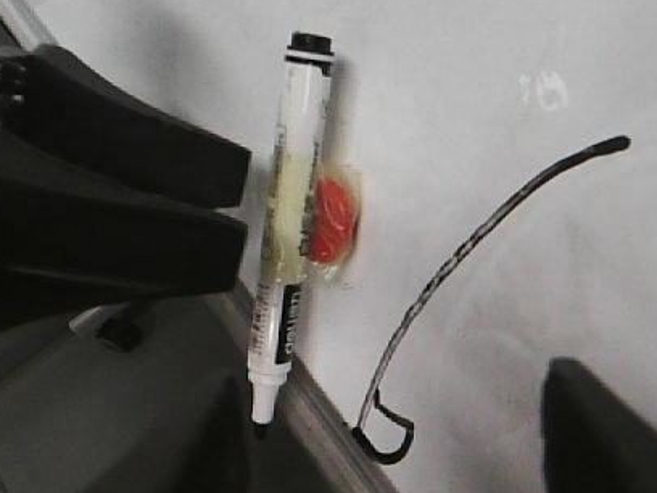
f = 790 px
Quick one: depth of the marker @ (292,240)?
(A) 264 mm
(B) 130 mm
A
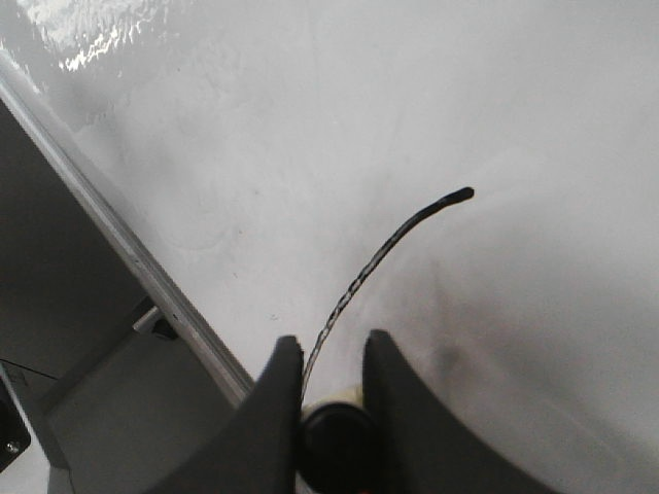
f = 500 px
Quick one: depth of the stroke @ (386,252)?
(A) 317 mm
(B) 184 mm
B
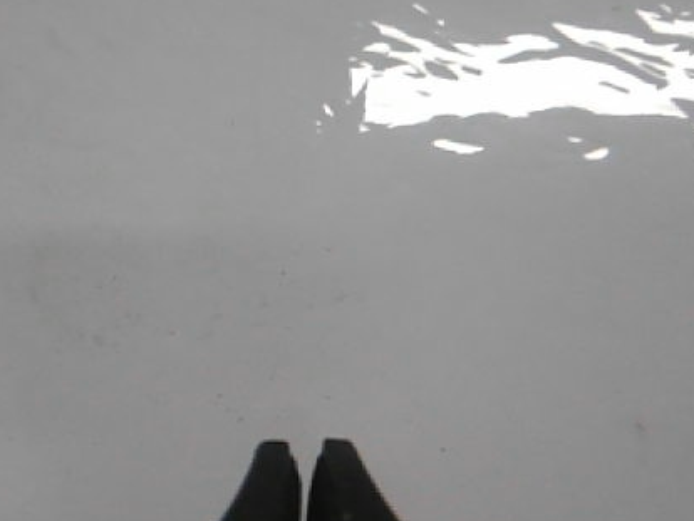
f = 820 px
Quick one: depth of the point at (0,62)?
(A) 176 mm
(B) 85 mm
A
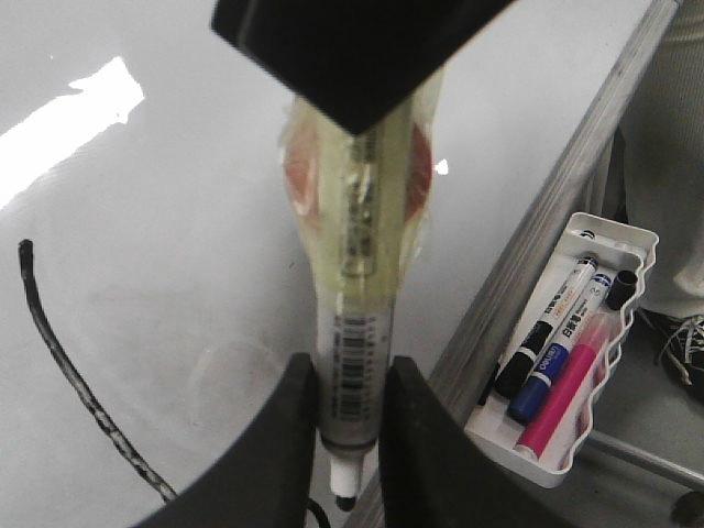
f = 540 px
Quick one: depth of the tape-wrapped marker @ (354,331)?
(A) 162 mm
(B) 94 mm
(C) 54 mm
B
